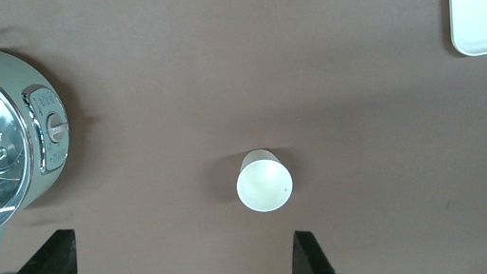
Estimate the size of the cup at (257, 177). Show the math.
Physical span ≈ 8.1 cm
Opposite edges: (243, 163), (284, 204)
Apparent span = √((284 - 243)² + (204 - 163)²) = 58 px
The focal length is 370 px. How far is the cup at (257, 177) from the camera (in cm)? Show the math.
Depth = focal length · physical span / apparent span = 370 · 8.1 / 58 = 51.7 cm
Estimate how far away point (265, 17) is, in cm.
54.9
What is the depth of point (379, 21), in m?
0.55
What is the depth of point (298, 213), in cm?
60.7
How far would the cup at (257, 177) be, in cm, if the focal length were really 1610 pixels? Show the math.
Depth = focal length · physical span / apparent span = 1610 · 8.1 / 58 = 224.8 cm
